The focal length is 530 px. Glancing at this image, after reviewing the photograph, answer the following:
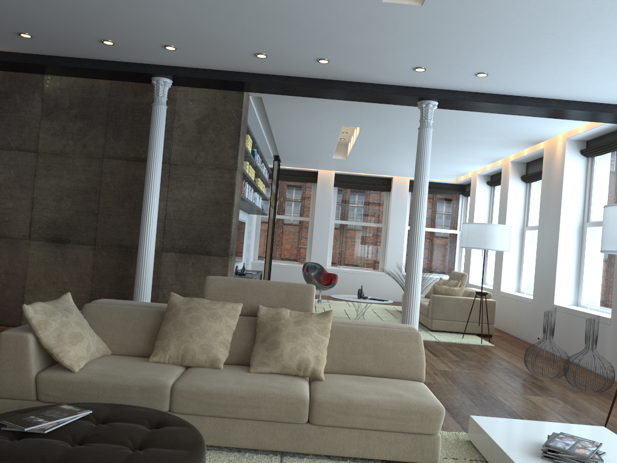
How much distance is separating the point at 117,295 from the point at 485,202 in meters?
8.10

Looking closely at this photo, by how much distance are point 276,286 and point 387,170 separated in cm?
853

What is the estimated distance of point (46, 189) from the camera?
610 centimetres

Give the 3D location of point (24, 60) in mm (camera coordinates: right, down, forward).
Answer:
(-3032, -1823, 5703)

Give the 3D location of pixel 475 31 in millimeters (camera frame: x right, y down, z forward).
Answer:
(1310, -1564, 4185)

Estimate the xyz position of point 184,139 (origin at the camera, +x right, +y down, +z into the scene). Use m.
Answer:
(-1.43, -1.05, 6.12)

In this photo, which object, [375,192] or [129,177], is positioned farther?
[375,192]

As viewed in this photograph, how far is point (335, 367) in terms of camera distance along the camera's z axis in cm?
354

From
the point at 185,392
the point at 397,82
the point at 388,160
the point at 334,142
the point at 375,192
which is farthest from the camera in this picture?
the point at 375,192

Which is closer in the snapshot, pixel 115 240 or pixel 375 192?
pixel 115 240

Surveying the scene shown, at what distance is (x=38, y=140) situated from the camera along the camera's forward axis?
6114 millimetres

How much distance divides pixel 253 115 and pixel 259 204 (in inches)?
90.0

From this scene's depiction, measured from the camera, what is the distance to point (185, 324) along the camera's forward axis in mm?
3466

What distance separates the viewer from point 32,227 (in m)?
6.09

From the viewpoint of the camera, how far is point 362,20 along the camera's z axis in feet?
13.6

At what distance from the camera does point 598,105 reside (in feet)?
18.8

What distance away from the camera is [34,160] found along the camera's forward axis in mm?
6110

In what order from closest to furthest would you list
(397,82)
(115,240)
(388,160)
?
1. (397,82)
2. (115,240)
3. (388,160)

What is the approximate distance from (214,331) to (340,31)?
2.63 m

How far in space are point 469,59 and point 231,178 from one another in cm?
284

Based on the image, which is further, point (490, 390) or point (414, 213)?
point (414, 213)

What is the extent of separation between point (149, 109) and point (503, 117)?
4.28m

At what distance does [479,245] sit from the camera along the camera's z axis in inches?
297
